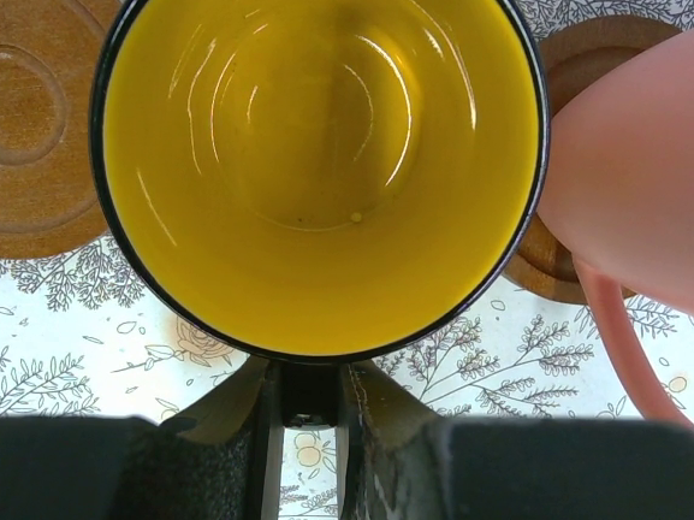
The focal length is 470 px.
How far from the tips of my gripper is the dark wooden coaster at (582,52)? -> Something like 14.6 centimetres.
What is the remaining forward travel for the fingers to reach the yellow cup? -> 3.8 centimetres ahead.
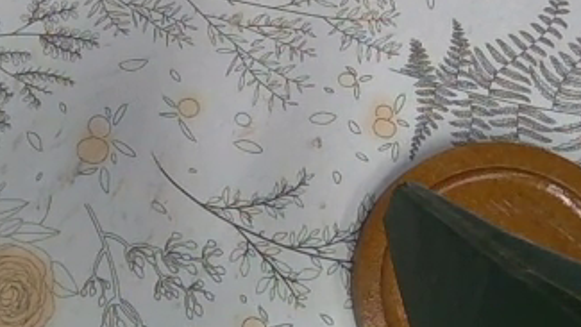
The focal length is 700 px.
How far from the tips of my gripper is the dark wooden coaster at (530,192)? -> Something like 17.0 centimetres.
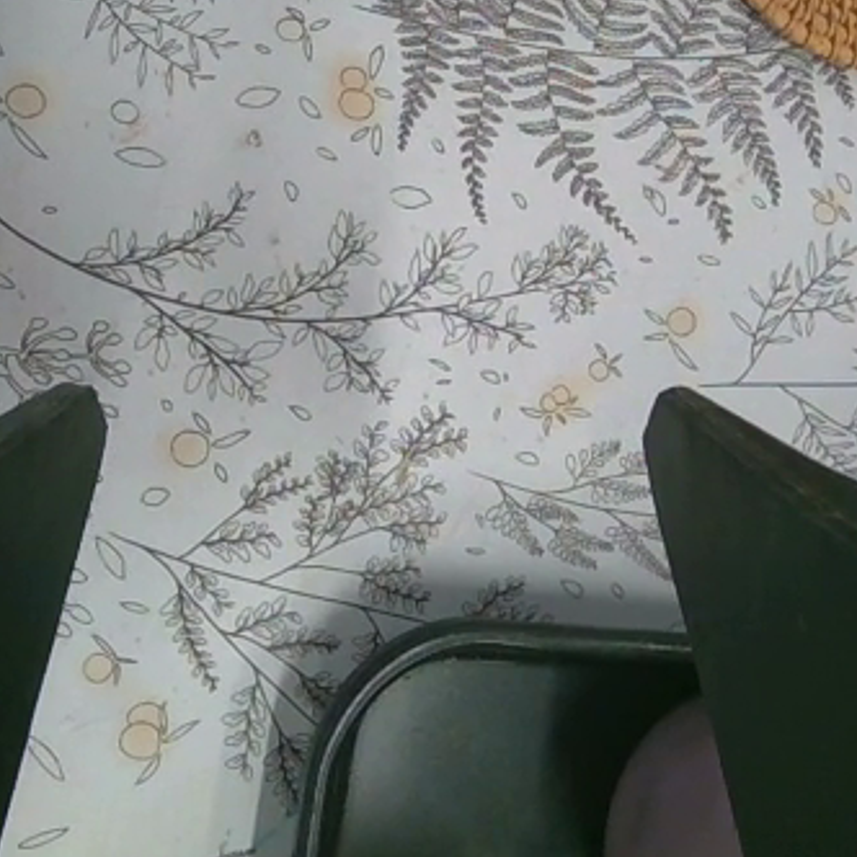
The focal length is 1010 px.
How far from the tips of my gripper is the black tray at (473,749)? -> Something like 14.6 centimetres.
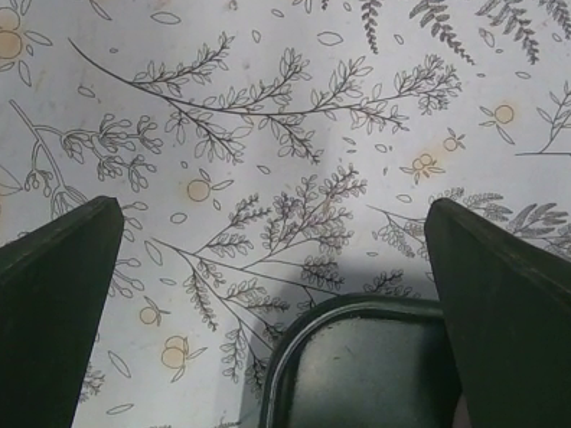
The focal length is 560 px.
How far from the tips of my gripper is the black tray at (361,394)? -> Something like 13.0 centimetres.
